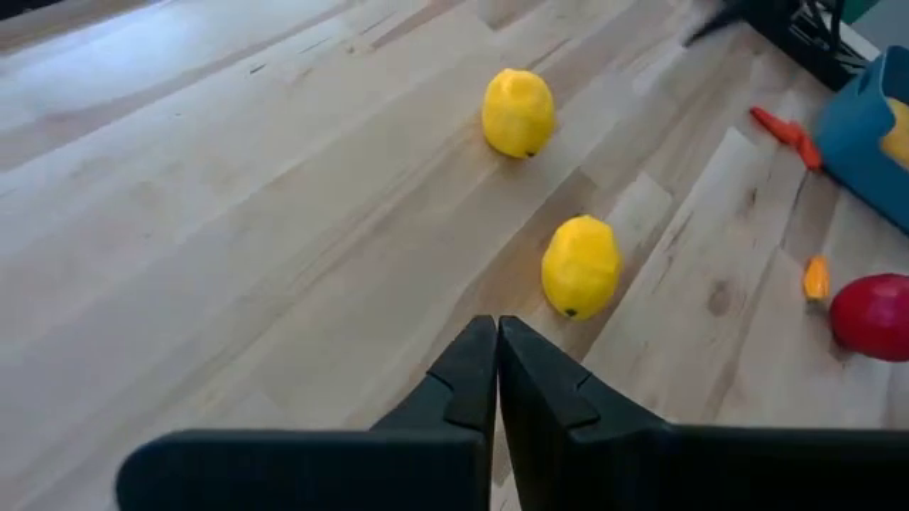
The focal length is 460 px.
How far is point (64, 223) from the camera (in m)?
0.240
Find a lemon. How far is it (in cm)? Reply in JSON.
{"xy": [519, 105], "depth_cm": 31.7}
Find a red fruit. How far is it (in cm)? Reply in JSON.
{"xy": [869, 310], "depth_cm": 34.4}
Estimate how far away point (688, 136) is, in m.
0.432
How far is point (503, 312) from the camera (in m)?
0.296
